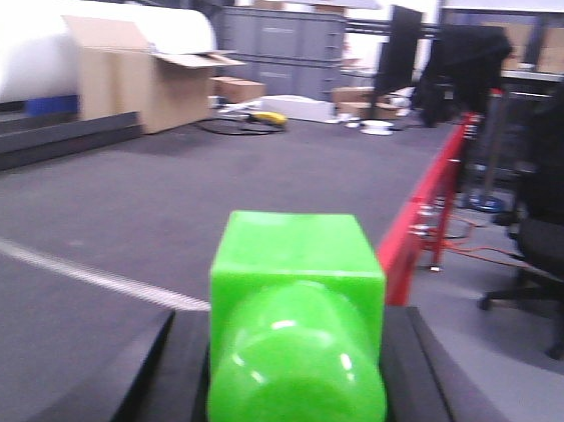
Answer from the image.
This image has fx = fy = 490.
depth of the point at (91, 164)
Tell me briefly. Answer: 1.26 m, roughly.
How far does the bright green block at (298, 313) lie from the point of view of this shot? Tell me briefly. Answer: Looks like 0.09 m.
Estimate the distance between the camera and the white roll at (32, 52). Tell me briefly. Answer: I'd estimate 1.66 m.
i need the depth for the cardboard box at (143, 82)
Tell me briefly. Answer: That's 1.58 m.
